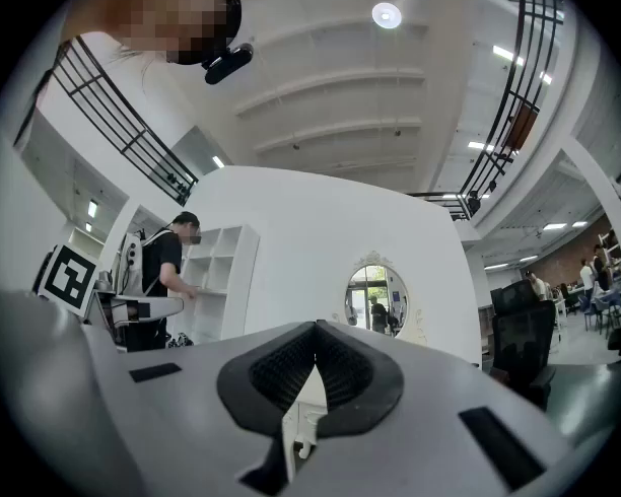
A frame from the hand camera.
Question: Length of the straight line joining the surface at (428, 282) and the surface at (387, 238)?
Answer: 46.8 centimetres

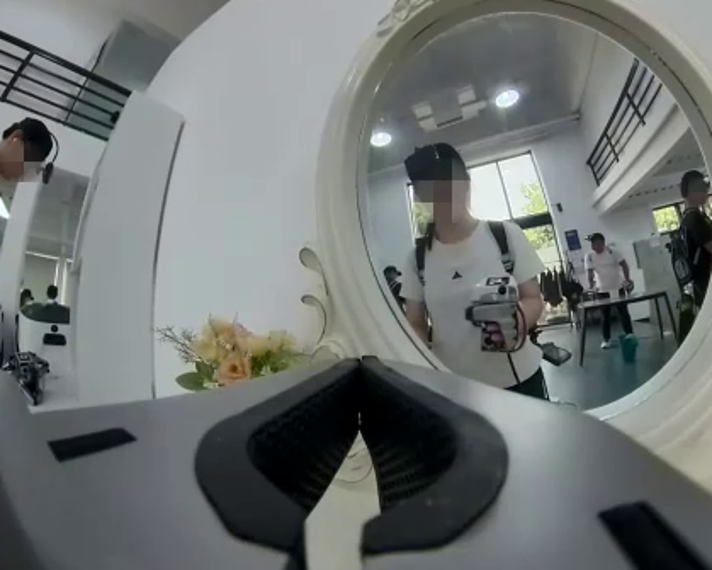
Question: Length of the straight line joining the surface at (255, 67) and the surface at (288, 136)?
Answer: 39.8 centimetres

